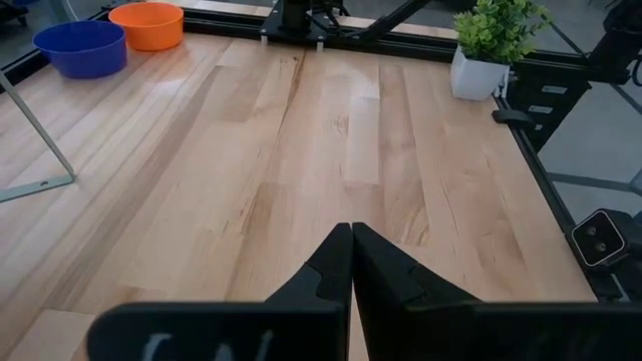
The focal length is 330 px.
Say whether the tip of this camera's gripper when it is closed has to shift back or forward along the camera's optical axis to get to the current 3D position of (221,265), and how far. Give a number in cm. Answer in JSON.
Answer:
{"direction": "forward", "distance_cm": 18.8}

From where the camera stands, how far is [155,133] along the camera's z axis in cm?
41.8

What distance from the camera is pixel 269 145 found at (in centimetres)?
41.9

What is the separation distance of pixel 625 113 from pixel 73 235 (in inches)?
133.34

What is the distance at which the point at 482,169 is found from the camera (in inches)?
16.65

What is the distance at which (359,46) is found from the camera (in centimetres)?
64.0

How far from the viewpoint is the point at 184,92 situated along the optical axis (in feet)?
1.605

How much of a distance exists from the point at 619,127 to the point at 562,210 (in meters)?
2.692

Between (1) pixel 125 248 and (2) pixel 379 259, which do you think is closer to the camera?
(2) pixel 379 259

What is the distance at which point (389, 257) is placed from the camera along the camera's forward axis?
0.078 metres

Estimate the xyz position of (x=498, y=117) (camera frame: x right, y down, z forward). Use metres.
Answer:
(0.273, -0.104, 0.505)

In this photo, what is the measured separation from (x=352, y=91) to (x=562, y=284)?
381 mm

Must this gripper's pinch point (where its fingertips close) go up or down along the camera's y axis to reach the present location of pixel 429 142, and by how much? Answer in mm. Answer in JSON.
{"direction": "up", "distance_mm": 77}

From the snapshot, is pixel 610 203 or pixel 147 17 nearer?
pixel 147 17

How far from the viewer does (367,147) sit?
0.434 m

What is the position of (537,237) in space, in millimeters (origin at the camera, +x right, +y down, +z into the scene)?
(233, 58, 352)

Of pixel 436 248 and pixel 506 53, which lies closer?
pixel 436 248

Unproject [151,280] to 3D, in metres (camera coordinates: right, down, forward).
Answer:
(-0.150, 0.084, 0.281)

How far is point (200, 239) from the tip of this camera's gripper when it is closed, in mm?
245

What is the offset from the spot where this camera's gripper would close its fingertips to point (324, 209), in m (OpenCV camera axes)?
(-0.009, 0.008, 0.244)

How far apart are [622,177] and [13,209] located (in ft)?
8.621

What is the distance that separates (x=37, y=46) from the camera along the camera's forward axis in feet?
1.591

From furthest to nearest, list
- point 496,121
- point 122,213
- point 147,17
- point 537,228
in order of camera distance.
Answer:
point 147,17 → point 496,121 → point 537,228 → point 122,213

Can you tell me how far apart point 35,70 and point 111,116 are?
0.192 m

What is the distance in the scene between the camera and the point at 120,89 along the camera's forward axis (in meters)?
0.481

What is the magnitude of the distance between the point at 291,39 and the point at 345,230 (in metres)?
0.605

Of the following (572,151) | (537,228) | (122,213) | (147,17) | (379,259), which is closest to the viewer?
(379,259)
